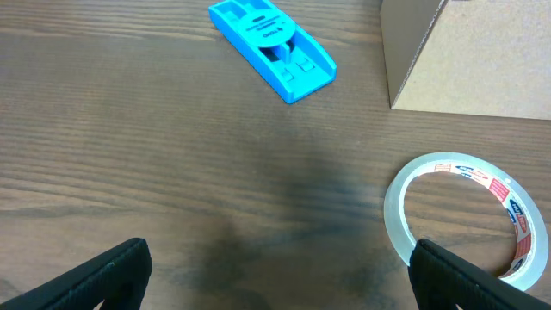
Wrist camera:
Between the spot at (362, 139) and the spot at (325, 294), the one that comes first in depth is the spot at (325, 294).
The distance between the lens and the spot at (380, 250) is 0.18m.
The spot at (136, 229) has a depth from the camera of 0.19m.
The depth of the spot at (476, 205) is 0.19m.
The estimated depth of the spot at (522, 226) from the camera is 0.17m.
Measured in 3D, the distance from the spot at (136, 229) to the spot at (362, 139) is 0.17m.
